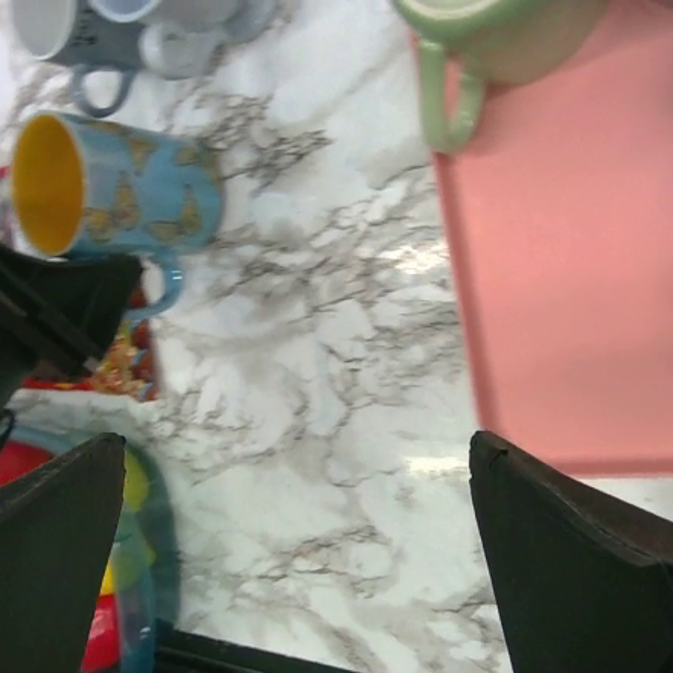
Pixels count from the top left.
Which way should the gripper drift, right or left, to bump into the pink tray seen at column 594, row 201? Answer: right
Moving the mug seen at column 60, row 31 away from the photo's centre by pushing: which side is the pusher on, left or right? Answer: right
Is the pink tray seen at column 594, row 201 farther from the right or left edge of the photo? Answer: left
